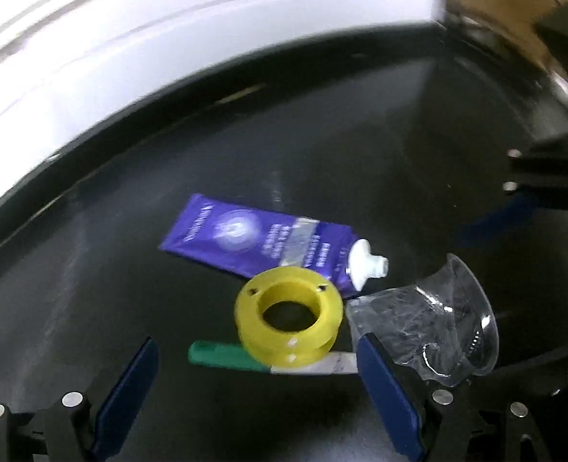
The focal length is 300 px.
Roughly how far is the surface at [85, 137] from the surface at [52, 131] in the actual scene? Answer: About 37 mm
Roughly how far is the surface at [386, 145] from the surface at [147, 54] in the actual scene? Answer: About 244 mm
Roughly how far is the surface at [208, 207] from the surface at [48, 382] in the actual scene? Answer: About 185 mm
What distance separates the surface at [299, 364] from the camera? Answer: About 142 mm
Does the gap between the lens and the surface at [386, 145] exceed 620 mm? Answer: No
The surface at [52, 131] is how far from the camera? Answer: About 213 mm
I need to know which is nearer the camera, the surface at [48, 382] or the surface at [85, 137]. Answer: The surface at [48, 382]
